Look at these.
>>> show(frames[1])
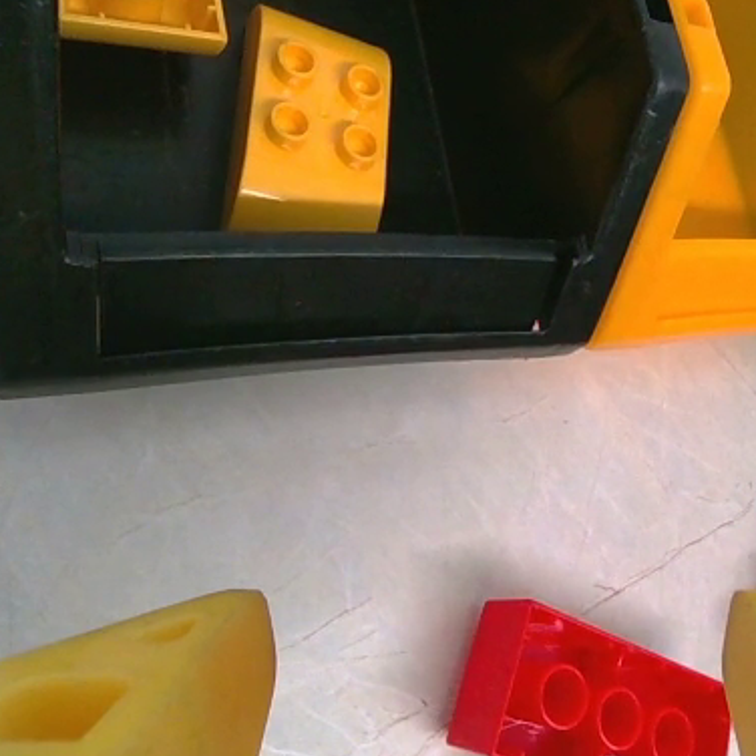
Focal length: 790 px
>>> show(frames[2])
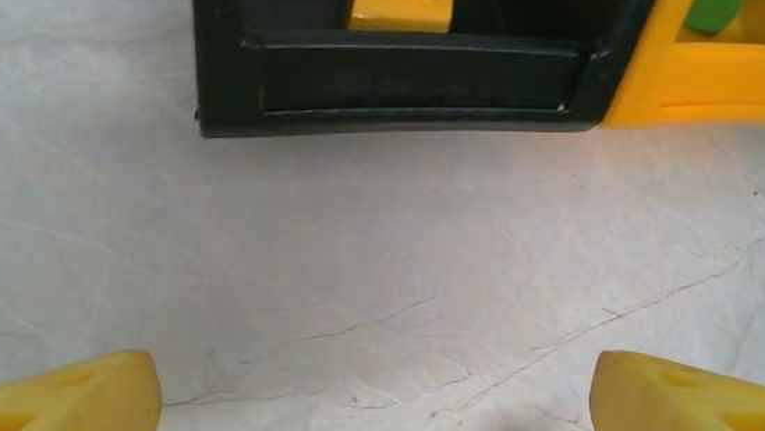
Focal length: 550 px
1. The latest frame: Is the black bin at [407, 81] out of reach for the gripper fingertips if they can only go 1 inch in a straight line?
yes
